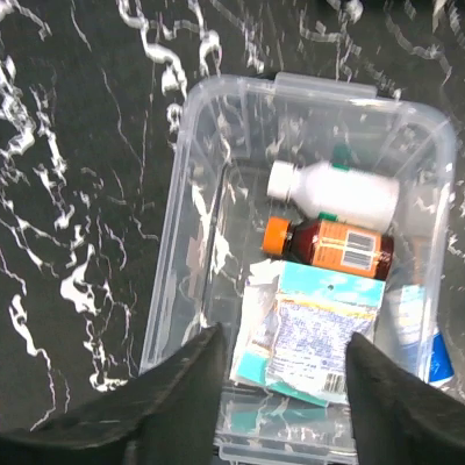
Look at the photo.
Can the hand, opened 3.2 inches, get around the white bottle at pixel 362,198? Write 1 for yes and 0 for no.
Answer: 1
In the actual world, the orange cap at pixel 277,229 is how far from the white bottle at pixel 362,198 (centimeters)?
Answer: 6.9 centimeters.
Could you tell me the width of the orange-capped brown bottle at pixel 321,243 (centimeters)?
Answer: 3.6 centimeters.
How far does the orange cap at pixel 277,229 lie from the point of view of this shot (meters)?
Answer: 0.353 meters.
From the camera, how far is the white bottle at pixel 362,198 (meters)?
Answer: 0.347 meters.
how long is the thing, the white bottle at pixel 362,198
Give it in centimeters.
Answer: 9.9 centimeters.
